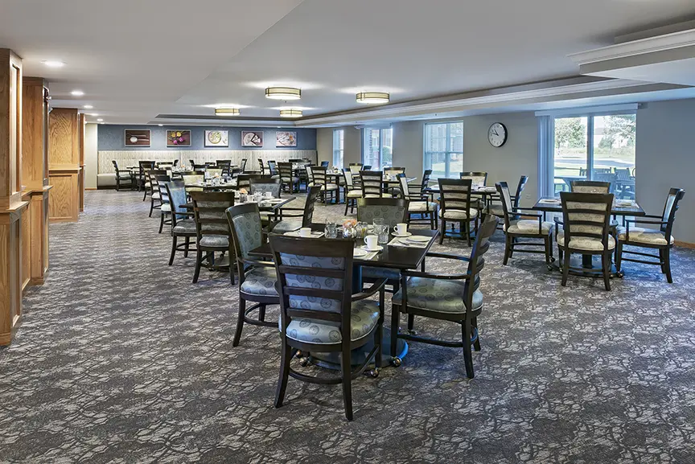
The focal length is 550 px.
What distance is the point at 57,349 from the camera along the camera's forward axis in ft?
11.8

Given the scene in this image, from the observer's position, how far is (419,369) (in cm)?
329

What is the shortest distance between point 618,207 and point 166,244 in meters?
5.59

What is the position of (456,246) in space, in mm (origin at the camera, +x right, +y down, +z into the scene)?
(1468, 195, 7469)

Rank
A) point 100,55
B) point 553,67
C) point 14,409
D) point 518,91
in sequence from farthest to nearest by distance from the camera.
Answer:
point 518,91
point 553,67
point 100,55
point 14,409

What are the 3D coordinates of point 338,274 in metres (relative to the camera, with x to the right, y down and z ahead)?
(-0.04, 0.20, 2.54)

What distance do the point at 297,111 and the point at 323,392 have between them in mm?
11160

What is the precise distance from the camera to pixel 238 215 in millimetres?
3826

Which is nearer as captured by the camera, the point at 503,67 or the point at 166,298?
the point at 166,298

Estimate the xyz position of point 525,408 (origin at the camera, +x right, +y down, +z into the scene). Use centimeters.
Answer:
(90, 89, 280)

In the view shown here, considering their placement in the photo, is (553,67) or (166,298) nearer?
(166,298)

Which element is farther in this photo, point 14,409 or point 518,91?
point 518,91

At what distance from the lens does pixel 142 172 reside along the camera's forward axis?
56.4 feet

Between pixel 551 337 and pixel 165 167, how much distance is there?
1407cm

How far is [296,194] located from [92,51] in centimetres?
1219

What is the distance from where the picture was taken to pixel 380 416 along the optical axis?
2.71 metres

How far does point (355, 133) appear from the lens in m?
17.4

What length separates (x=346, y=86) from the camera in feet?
30.3

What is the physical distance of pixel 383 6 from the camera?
13.8 feet

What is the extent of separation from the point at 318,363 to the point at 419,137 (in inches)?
452

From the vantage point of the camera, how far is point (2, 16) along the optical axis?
307cm

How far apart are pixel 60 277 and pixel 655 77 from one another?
641 centimetres

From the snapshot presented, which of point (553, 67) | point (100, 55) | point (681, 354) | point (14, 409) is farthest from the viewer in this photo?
point (553, 67)
